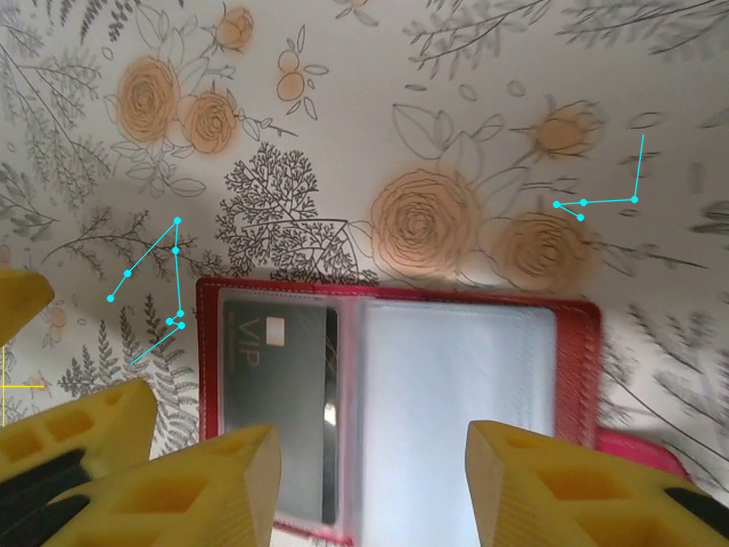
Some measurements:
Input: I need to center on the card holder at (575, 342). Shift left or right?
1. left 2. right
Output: 2.
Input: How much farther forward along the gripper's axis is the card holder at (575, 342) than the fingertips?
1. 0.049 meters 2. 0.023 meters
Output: 1.
